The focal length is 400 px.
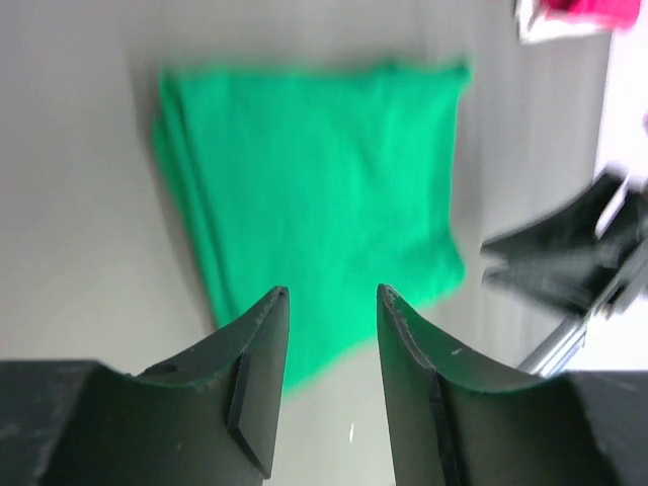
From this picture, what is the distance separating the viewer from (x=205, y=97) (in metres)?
0.20

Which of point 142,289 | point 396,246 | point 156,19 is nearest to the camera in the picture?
point 156,19

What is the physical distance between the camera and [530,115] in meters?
0.46

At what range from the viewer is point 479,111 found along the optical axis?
1.271ft

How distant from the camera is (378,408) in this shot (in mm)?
386

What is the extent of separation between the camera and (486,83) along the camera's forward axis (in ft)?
1.26

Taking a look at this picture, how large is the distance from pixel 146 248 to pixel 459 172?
0.29m

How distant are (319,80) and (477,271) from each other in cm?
30.8

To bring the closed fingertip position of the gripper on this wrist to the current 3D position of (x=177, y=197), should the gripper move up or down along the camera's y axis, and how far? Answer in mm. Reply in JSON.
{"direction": "up", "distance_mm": 44}

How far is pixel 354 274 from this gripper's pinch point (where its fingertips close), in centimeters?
12.7

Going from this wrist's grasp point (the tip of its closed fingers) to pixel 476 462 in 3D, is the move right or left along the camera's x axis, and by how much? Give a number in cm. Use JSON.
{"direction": "right", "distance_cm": 1.9}

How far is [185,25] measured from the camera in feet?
0.66

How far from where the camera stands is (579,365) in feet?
2.68

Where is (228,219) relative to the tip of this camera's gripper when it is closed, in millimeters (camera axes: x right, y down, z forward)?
(-56, -33, 68)

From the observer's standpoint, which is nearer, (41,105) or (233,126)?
(41,105)

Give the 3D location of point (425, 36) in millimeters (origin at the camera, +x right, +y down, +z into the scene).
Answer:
(78, -166, 315)

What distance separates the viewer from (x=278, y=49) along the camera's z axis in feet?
0.78

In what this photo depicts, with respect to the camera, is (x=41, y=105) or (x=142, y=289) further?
(x=142, y=289)

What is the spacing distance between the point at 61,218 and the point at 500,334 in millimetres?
521

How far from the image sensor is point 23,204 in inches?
6.85

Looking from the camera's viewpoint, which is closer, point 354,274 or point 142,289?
point 142,289

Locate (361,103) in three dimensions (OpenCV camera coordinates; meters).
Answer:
(0.022, -0.093, 0.262)

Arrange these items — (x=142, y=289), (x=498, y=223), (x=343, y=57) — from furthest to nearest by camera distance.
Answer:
(x=498, y=223) → (x=343, y=57) → (x=142, y=289)

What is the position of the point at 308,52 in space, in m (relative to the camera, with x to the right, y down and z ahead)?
(-0.013, -0.122, 0.250)

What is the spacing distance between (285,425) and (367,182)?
0.636 feet

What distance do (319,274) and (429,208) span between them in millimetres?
124

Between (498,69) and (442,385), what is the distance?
1.355 feet
